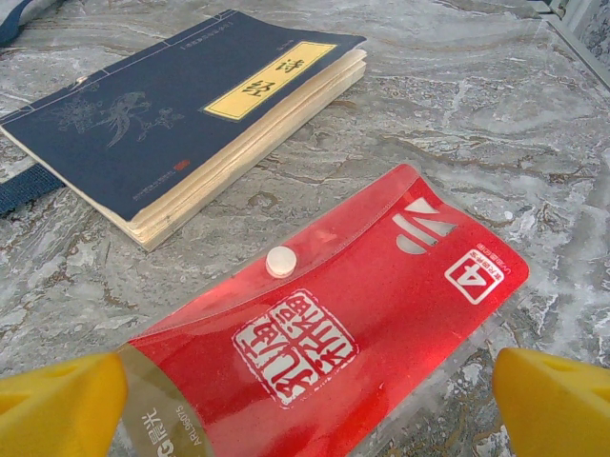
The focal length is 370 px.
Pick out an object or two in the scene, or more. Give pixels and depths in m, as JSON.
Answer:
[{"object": "red pouch", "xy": [324, 324], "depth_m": 0.141}]

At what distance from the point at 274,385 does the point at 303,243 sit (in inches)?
2.27

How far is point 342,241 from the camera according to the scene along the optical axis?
162mm

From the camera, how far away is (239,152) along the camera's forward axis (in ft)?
0.623

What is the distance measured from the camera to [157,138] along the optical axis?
19.9 centimetres

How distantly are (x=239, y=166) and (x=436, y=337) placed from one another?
0.124 meters

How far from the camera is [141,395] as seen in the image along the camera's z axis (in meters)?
0.128

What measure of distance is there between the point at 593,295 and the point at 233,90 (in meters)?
0.210

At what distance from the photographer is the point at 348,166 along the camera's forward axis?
0.205m

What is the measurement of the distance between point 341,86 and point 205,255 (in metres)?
0.143

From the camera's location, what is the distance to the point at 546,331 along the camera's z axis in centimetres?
15.0

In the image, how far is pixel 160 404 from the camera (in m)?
0.126

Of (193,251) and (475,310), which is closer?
(475,310)

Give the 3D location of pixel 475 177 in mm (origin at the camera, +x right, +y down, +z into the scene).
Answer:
(92, -28, 201)

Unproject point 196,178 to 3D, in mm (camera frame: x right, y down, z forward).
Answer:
(-52, -24, 176)

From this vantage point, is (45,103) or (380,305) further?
(45,103)

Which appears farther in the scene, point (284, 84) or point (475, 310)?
point (284, 84)

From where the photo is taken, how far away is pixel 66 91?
0.224 meters
